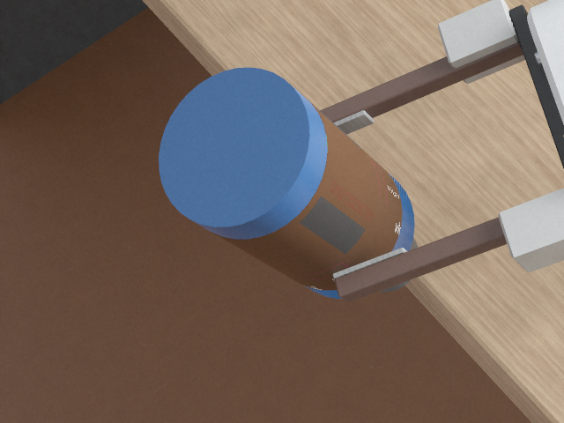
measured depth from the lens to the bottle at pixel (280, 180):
16.1 in
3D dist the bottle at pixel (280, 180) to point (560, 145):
4.2 in
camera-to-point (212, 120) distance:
16.8 in
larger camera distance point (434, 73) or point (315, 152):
Point (434, 73)
